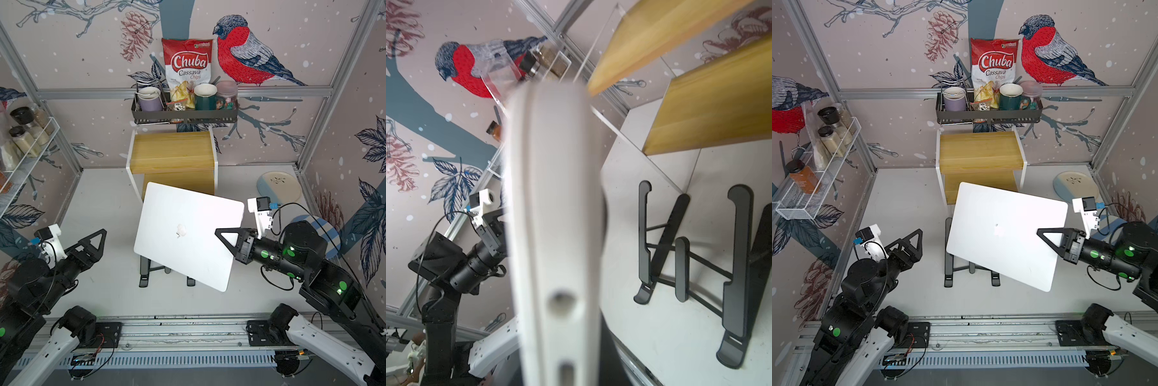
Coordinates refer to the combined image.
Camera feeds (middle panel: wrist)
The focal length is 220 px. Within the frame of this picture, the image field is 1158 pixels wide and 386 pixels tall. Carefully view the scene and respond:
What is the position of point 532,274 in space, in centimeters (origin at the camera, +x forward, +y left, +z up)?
(5.8, 1.3, -2.0)

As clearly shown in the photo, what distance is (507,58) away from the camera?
0.70 metres

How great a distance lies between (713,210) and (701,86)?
0.753 ft

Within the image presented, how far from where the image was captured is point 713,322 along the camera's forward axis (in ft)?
1.22

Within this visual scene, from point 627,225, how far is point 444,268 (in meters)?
0.45

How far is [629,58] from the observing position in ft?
1.00

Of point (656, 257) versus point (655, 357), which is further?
point (656, 257)

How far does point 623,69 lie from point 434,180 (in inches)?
24.23

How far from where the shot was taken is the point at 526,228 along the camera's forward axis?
0.06 meters

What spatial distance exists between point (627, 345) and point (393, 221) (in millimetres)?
683

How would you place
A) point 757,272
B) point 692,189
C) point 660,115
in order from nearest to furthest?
point 757,272, point 660,115, point 692,189

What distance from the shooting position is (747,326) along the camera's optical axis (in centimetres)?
34.0

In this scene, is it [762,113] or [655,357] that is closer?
[762,113]

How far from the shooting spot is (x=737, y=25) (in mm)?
559

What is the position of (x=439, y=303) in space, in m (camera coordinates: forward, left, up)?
(0.377, 0.252, -0.185)

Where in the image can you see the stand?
(693, 267)

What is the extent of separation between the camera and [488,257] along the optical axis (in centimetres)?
38.4

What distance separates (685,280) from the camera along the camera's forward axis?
1.285 feet
